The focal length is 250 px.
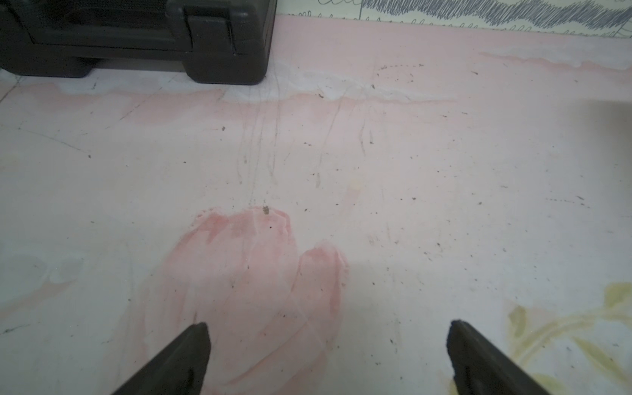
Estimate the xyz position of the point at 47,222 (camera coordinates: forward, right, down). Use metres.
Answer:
(0.170, -0.169, 0.015)

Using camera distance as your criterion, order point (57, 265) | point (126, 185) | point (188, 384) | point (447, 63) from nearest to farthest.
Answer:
point (188, 384) < point (57, 265) < point (126, 185) < point (447, 63)

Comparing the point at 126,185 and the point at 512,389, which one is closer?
the point at 512,389

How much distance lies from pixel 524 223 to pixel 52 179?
33.7cm

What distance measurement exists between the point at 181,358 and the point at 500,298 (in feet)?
0.553

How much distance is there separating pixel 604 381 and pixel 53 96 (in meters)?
0.432

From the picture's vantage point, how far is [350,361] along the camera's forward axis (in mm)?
133

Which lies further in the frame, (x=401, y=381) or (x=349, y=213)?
(x=349, y=213)

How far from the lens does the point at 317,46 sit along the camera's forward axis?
297 mm

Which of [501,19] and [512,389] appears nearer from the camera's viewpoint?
[512,389]

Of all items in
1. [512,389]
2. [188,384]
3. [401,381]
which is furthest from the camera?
[401,381]

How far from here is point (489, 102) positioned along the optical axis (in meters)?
0.252

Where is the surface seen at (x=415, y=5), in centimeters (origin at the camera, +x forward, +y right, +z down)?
(35.2, 14.2, -25.6)

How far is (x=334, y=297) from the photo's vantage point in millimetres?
149

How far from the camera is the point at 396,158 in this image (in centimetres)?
20.8

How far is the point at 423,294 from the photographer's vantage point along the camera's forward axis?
15.1cm

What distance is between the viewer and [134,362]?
5.18 inches

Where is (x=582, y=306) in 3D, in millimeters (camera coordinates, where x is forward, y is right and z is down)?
(148, 163, 62)

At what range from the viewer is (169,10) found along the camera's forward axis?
0.649 ft

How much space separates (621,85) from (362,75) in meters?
0.307

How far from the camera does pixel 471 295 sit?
0.495ft
